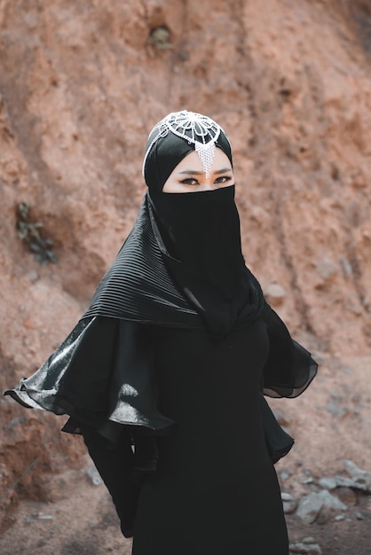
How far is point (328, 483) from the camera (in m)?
4.609
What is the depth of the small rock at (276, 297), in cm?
601.6
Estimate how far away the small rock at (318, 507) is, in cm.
434.8
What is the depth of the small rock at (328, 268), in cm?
621.7
